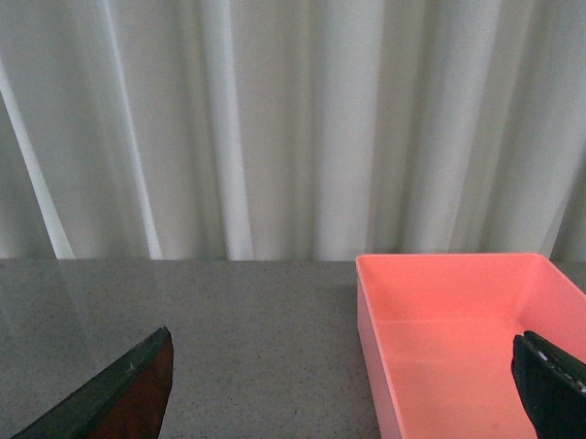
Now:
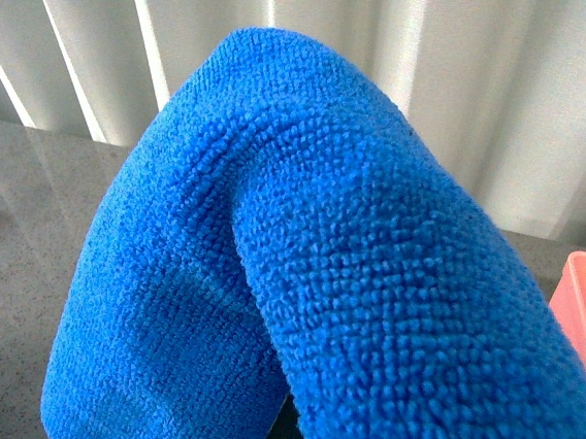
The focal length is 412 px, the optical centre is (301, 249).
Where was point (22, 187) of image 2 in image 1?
out of view
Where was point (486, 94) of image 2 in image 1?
[295, 169]
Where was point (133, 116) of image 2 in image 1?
[14, 224]
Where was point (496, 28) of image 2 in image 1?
[289, 128]
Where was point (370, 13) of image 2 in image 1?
[205, 126]
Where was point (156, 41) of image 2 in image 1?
[36, 160]
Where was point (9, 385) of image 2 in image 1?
out of view
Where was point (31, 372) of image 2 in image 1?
out of view
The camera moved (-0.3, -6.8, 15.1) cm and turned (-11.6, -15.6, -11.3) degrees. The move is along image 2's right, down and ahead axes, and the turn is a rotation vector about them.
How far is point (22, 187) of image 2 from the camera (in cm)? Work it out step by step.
In image 1: out of view, so can't triangulate
Depth by eye ≈ 59.2 cm
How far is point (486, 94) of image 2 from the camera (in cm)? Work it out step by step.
In image 1: (295, 169)
Lens distortion: small
Without the rotation = (295, 169) rotated by (11.6, 15.6, 11.3) degrees = (439, 85)
Parallax in x = 439 - 486 = -47 px
Pixels from centre = 439 - 301 = 138 px
Depth = (focal length × move right - pixels from centre × move ahead) / parallax = (412 × (-0.3) - 138 × 15.1) / (-47) = (-123.6 - 2083.8) / (-47) = -2207.4 / (-47) = 47.0 cm
